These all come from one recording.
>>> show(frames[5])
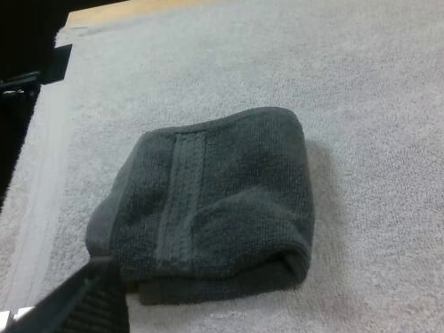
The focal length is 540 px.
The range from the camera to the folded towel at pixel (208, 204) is 376 millimetres.
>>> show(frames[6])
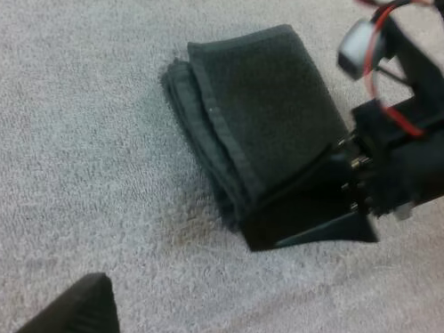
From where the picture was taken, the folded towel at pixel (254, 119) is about 411 millimetres away.
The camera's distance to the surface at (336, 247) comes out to 405 millimetres.
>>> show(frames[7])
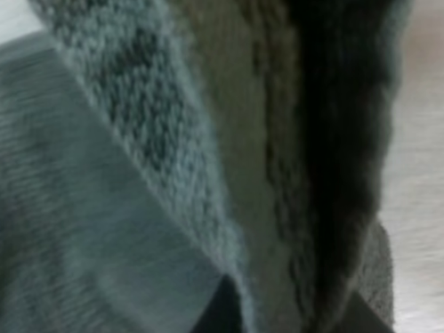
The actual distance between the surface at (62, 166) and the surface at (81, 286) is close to 52 millimetres.
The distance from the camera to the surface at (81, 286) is 230 millimetres.
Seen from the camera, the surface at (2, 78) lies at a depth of 208 millimetres.
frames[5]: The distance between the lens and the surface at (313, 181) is 409 millimetres.
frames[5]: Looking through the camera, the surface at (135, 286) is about 379 millimetres away.
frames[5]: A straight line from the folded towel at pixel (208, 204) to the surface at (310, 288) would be 90 millimetres long.
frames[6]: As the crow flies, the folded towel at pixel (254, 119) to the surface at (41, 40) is 156 millimetres.
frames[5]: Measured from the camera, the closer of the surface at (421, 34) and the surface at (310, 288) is the surface at (310, 288).
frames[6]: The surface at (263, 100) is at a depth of 422 millimetres.
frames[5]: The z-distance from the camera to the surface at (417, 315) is 309 millimetres.
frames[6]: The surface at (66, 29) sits 369 millimetres from the camera.
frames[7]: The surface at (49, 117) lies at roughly 209 millimetres from the camera.
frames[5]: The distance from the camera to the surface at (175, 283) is 368 millimetres.
